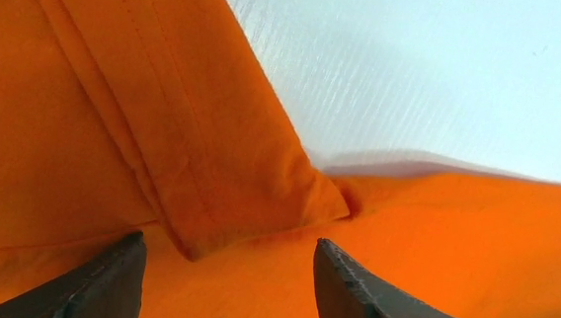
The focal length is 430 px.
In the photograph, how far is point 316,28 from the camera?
0.14m

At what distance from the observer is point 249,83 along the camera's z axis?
131 mm

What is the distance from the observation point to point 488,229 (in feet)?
0.84

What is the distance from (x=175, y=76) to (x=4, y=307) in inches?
2.87

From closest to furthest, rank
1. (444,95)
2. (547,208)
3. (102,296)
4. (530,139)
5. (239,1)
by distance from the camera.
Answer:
(102,296) → (239,1) → (444,95) → (530,139) → (547,208)

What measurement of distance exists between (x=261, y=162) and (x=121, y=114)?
48mm

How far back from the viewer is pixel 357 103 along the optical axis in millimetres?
168

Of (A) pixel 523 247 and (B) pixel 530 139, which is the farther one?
(A) pixel 523 247

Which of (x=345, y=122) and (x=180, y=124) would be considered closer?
(x=180, y=124)

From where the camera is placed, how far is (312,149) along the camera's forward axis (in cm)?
16.7

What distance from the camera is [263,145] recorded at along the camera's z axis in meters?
0.14

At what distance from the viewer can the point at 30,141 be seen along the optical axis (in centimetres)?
11.4

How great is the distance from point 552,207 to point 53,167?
0.29 metres

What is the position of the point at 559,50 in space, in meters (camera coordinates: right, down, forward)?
(0.132, -0.051, 0.211)

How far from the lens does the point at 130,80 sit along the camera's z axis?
11.7cm

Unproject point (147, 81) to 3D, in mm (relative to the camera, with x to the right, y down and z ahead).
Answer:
(-38, -22, 119)

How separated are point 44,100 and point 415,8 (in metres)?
0.13

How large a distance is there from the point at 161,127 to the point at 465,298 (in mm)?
245

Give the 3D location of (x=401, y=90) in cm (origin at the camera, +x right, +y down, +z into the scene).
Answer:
(4.8, -2.7, 17.5)

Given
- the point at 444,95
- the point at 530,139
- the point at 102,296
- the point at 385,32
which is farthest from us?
the point at 530,139

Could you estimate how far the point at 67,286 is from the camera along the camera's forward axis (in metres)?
0.09

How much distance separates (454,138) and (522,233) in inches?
4.56

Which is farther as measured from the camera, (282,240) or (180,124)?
(282,240)
